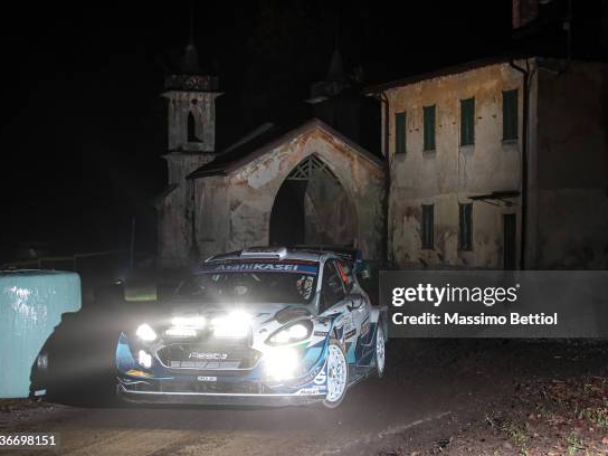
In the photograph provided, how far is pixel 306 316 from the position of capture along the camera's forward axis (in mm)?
10586

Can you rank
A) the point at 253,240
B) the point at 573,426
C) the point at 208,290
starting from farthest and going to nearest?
1. the point at 253,240
2. the point at 208,290
3. the point at 573,426

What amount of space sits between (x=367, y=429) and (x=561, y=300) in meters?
14.2

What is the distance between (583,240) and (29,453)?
25118 mm

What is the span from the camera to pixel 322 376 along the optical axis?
10342 mm

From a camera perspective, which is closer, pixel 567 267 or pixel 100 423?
pixel 100 423

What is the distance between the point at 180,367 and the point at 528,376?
489 centimetres

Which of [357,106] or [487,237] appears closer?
[487,237]

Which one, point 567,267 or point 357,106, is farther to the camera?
point 357,106

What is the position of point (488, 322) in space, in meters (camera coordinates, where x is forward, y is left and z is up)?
(21.13, -3.64, -1.86)

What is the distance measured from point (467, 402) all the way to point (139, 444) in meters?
3.68

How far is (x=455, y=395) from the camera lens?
38.7 feet

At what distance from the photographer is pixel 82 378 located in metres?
13.4

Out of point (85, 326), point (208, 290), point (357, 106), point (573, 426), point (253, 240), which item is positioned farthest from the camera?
point (357, 106)

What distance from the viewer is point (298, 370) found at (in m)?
10.2

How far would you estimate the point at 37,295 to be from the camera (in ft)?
38.3

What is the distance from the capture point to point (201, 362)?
10.3 m

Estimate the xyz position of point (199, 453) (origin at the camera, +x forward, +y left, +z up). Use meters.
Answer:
(8.85, 0.86, -1.85)

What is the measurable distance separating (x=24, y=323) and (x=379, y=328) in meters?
4.19

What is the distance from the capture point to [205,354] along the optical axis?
33.9 feet

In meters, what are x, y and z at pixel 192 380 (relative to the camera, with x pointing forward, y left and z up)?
(10.26, 1.06, -1.45)

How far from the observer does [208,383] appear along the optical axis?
33.5 feet

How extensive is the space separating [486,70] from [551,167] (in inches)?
147
